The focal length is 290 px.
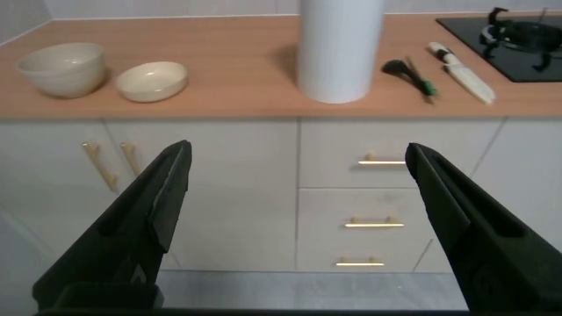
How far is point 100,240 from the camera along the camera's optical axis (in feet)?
0.27

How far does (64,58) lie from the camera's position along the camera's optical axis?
58.2 cm

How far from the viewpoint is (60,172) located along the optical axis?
0.65 meters

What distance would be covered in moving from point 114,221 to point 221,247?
82.9 centimetres

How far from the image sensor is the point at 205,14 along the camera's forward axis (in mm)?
933

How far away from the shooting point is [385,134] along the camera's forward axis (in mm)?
556

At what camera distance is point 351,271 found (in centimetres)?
99.8

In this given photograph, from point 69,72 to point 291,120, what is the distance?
1.306ft

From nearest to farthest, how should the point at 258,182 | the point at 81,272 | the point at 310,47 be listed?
the point at 81,272 → the point at 310,47 → the point at 258,182

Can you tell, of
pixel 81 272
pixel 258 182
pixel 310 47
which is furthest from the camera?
pixel 258 182

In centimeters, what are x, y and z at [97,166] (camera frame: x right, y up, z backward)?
(-39.3, -1.9, -60.7)

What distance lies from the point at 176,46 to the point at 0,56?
43.4 centimetres

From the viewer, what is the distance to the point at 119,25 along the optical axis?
0.90 metres

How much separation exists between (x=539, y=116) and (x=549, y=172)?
18.9 centimetres

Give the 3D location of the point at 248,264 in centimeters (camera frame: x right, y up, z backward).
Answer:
(-10.8, -35.1, -93.5)

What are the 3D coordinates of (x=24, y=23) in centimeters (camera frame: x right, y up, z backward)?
(-74.4, 38.9, -82.2)

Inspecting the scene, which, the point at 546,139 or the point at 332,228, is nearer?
the point at 546,139

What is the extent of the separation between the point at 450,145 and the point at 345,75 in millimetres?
281

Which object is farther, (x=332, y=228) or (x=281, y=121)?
(x=332, y=228)

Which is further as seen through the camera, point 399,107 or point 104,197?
point 104,197

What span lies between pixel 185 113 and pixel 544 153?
2.380 ft

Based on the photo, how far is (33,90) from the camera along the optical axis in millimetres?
568

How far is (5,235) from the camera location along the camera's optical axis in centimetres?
78.8
